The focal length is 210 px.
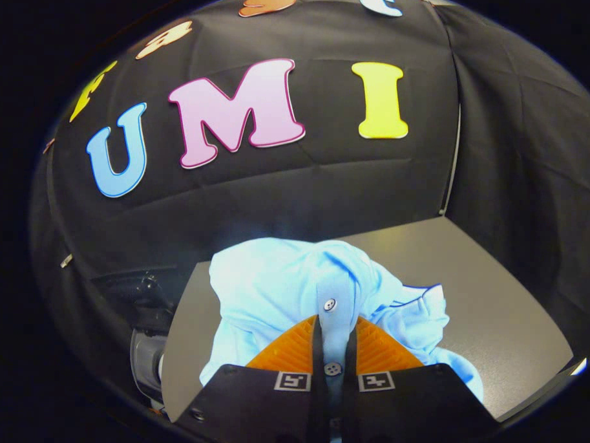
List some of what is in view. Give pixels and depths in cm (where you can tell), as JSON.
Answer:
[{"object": "black cloth wall", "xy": [534, 187]}, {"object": "table", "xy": [501, 303], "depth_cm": 12.5}, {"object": "light blue shirt", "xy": [269, 290]}]

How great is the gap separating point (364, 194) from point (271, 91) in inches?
17.72

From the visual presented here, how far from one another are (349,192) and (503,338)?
0.578 meters

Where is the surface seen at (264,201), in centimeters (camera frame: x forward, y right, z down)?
(60.9, -9.0, -6.6)

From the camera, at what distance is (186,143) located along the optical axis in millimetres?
497

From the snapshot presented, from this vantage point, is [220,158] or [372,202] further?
[372,202]

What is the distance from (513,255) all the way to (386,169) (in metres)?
0.588

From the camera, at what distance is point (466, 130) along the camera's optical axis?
47.6 cm

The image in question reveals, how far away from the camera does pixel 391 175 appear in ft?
1.980

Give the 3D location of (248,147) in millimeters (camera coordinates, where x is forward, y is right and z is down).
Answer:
(526, -132, -225)

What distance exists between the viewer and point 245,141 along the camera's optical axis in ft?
1.698

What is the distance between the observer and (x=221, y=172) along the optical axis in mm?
553

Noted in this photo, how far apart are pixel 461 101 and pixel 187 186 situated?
36.66 inches

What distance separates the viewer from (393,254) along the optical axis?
243 mm

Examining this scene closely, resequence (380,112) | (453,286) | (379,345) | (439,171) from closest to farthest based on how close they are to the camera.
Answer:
(379,345) < (453,286) < (380,112) < (439,171)

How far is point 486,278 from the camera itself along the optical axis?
16.2cm

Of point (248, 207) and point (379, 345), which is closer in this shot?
point (379, 345)

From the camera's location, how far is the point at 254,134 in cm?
51.0
